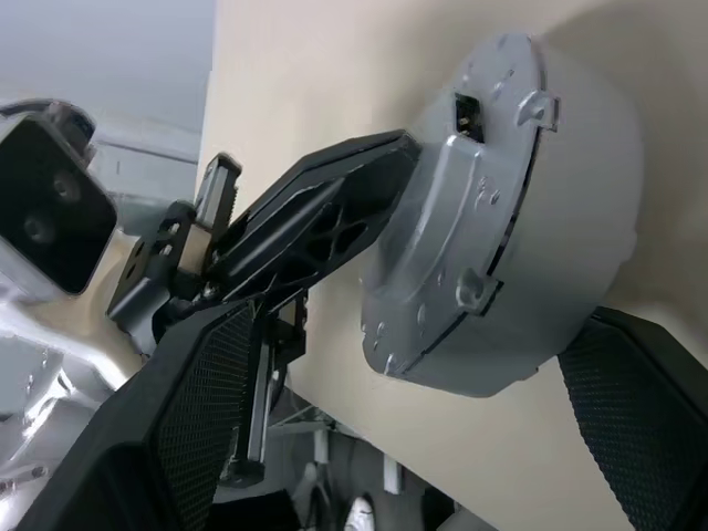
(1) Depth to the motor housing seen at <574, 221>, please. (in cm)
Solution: Along the camera's viewing axis, the motor housing seen at <574, 221> is 7.5 centimetres out.
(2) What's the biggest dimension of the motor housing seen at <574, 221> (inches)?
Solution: At full length, the motor housing seen at <574, 221> measures close to 2.8 inches.
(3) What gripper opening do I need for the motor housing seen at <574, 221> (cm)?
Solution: From the image, the width of the motor housing seen at <574, 221> is estimated at 5.0 centimetres.
